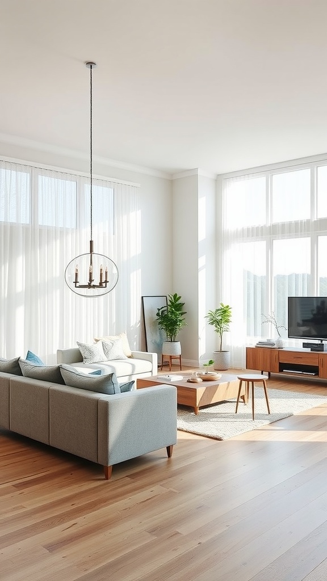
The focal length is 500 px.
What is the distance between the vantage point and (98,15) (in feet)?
12.6

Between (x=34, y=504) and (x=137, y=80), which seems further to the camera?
(x=137, y=80)

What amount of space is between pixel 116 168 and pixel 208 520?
6509 mm

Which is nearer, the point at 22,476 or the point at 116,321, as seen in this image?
the point at 22,476

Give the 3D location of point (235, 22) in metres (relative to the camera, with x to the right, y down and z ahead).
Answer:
(0.57, -2.13, 3.97)

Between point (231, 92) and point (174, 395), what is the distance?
3.31 meters

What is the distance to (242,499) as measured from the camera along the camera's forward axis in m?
3.28

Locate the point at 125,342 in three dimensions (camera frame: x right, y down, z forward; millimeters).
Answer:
(-555, 764, 7379)

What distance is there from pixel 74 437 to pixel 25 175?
4423mm

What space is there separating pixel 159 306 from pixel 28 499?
19.5 feet

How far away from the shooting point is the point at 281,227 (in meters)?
8.37

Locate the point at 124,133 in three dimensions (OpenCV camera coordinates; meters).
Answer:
(-0.53, -2.14, 6.83)

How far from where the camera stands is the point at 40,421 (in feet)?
13.7

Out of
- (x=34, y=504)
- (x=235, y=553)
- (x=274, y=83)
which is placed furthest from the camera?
(x=274, y=83)

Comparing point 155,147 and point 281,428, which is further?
point 155,147

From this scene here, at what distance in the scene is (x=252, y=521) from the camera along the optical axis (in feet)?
9.67

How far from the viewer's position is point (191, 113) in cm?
604

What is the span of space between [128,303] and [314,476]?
5.28 metres

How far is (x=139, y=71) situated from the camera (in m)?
4.84

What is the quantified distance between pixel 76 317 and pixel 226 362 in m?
2.74

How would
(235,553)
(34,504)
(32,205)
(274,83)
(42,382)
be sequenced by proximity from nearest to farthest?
(235,553), (34,504), (42,382), (274,83), (32,205)

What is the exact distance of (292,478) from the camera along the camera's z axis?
3646 millimetres

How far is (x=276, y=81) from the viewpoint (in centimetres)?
507
